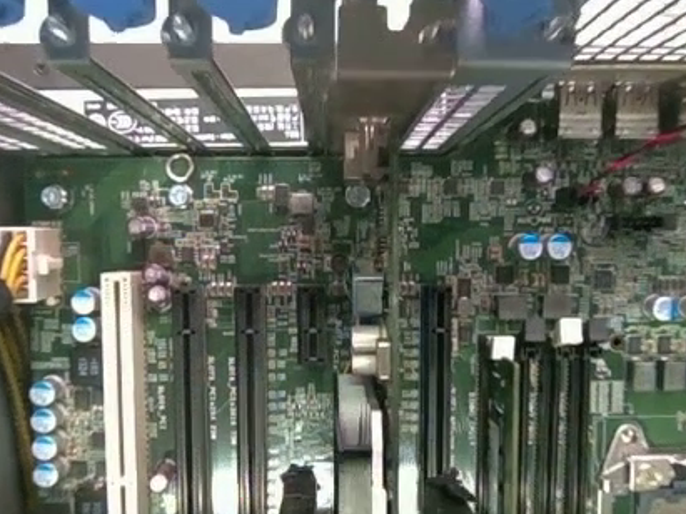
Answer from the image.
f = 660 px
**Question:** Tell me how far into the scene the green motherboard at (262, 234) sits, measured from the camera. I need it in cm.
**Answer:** approx. 21.8 centimetres

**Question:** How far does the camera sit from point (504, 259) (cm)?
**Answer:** approx. 21.9 centimetres

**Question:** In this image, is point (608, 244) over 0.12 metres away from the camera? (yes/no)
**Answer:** yes

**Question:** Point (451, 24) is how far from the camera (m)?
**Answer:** approx. 0.107 metres

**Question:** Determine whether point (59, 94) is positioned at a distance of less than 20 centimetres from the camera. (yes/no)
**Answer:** yes

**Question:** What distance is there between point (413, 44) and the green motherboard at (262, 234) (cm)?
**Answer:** approx. 11.8 centimetres

